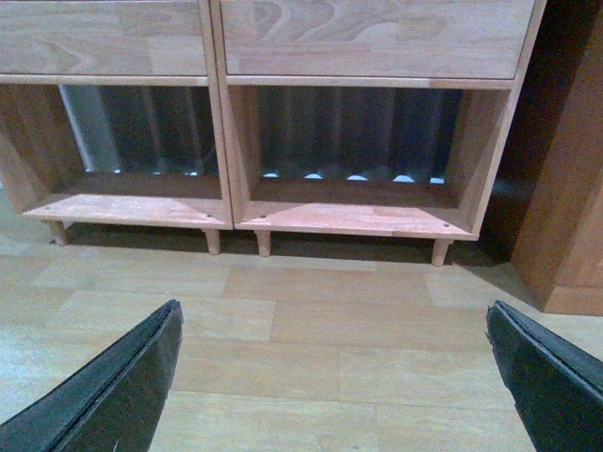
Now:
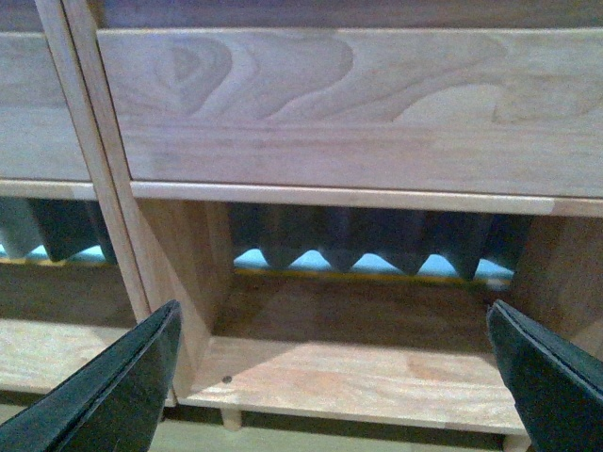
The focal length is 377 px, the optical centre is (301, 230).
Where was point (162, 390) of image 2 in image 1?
on the gripper
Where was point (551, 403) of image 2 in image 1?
on the gripper
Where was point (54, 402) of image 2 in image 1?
on the gripper
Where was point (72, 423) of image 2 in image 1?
on the gripper
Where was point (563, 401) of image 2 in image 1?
on the gripper
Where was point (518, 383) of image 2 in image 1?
on the gripper
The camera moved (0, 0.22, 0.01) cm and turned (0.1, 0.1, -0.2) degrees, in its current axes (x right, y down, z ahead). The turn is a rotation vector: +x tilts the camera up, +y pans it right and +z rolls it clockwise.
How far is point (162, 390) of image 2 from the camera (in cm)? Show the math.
Same point in image 1: it moves with the camera, so can't triangulate
Estimated depth ≈ 9.0 cm
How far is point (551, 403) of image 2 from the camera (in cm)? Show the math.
Same point in image 1: it moves with the camera, so can't triangulate
Estimated depth ≈ 7.9 cm
